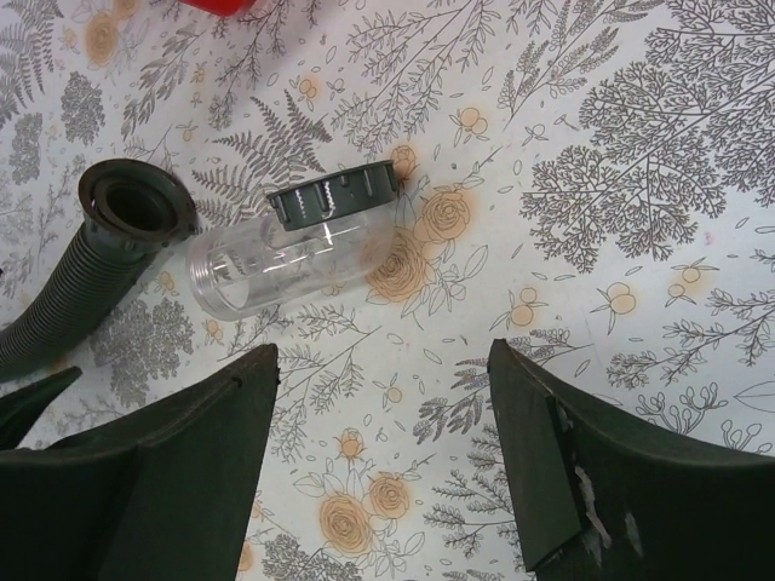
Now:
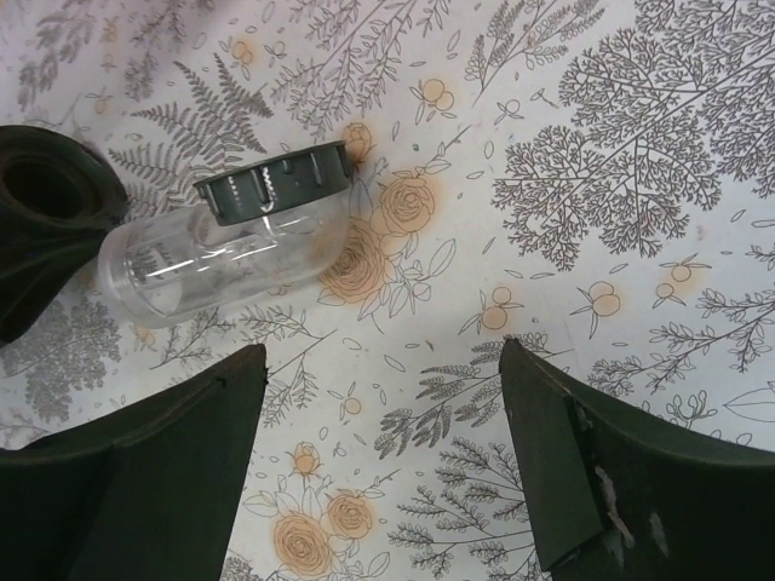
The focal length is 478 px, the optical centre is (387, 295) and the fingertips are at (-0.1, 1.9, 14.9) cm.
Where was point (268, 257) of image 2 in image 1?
[324, 260]
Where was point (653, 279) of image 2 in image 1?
[665, 280]
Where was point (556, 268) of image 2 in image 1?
[577, 270]
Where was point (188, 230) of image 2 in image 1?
[259, 235]
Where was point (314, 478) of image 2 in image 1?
[358, 461]
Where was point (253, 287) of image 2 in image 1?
[310, 286]
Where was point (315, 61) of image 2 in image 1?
[369, 94]
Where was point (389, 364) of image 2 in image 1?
[427, 357]
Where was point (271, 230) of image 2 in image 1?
[329, 235]
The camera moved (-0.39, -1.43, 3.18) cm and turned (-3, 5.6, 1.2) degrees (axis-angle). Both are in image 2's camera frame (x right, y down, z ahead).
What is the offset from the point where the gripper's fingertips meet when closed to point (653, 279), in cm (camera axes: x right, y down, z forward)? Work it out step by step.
Match in image 1: (665, 280)
Lens distortion: small
Corrected for the turn = (665, 280) rotated by (3, -5.6, -1.2) degrees = (606, 251)
Shift in x = 606 - 653 = -47 px
Pixels from centre = 606 - 387 = 219 px
Depth = (focal length * move right - pixels from centre * move ahead) / shift = (478 * (-0.39) - 219 * 3.18) / (-47) = (-186.42 - 696.42) / (-47) = -882.84 / (-47) = 18.8 cm
Right of the camera ~ 10.6 cm
Down from the camera ~ -0.7 cm
From the fingertips = (right, down, depth) - fingertips = (10.6, -0.7, 18.8) - (-0.1, 1.9, 14.9) = (10.7, -2.6, 3.9) cm
Between the fingers? no
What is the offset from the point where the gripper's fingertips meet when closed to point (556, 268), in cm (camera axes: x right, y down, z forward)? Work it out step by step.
Match in image 1: (577, 270)
Lens distortion: small
Corrected for the turn = (577, 270) rotated by (3, -5.6, -1.2) degrees = (525, 243)
Shift in x = 525 - 556 = -31 px
Pixels from centre = 525 - 387 = 138 px
Depth = (focal length * move right - pixels from centre * move ahead) / shift = (478 * (-0.39) - 138 * 3.18) / (-31) = (-186.42 - 438.84) / (-31) = -625.26 / (-31) = 20.2 cm
Right of the camera = (x - centre x) * depth / focal length = (556 - 387) * 20.2 / 478 = 7.1 cm
Down from the camera = (y - centre y) * depth / focal length = (268 - 295) * 20.2 / 478 = -1.1 cm
From the fingertips = (right, down, depth) - fingertips = (7.1, -1.1, 20.2) - (-0.1, 1.9, 14.9) = (7.2, -3.0, 5.3) cm
Between the fingers? no
